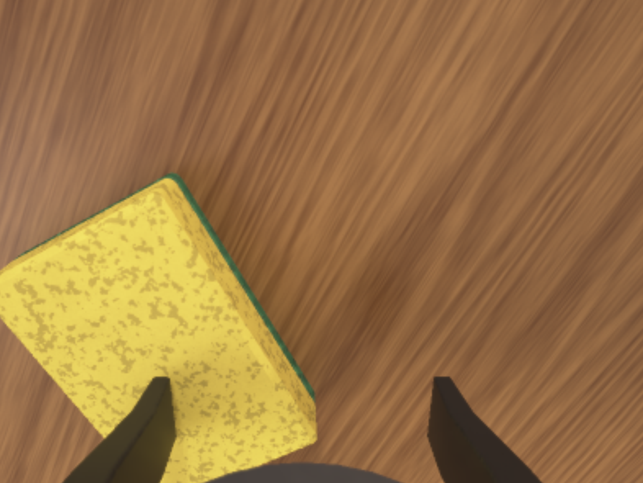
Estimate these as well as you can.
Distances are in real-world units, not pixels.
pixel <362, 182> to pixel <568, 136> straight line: 62 mm.
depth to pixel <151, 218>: 137 mm.
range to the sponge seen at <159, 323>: 148 mm.
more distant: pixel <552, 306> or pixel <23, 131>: Pixel <552, 306>.
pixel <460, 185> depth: 165 mm.
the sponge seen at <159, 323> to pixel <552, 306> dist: 130 mm.
